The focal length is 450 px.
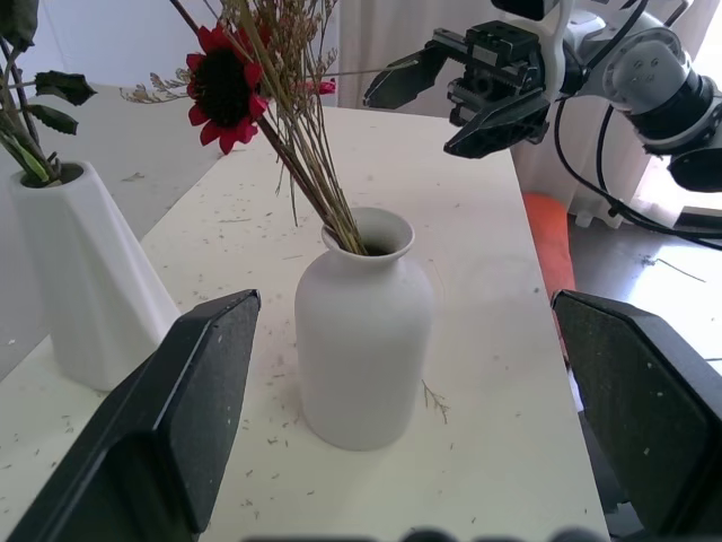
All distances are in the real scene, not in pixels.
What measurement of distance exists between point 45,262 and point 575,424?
0.33 m

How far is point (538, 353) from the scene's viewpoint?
0.34 meters

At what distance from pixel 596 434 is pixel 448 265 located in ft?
1.11

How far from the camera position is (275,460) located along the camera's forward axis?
0.27m

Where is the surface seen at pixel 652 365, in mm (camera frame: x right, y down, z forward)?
(46, 14, 69)

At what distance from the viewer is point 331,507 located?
0.24 metres

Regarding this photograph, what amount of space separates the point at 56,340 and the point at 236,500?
0.474 feet

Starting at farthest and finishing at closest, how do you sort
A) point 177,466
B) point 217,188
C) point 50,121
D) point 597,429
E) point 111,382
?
1. point 217,188
2. point 111,382
3. point 50,121
4. point 597,429
5. point 177,466

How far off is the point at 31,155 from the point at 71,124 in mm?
30

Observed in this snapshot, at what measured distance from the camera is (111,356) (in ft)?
0.90

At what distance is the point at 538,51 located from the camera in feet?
0.94

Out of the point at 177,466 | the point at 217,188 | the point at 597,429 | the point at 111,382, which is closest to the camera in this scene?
the point at 177,466

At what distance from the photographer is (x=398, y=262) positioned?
218 mm

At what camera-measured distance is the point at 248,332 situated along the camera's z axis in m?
0.10

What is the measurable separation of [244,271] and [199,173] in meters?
0.20

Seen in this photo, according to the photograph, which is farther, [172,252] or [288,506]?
[172,252]

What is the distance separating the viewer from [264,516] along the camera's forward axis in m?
0.24

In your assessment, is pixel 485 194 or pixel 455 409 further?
pixel 485 194

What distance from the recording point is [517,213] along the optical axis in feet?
1.66

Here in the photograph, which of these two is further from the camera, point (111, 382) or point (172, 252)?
point (172, 252)

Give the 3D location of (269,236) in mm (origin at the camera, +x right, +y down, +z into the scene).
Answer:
(-91, -37, 445)

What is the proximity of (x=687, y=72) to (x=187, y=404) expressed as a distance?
407 millimetres

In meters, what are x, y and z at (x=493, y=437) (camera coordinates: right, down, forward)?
(0.084, 0.104, 0.282)
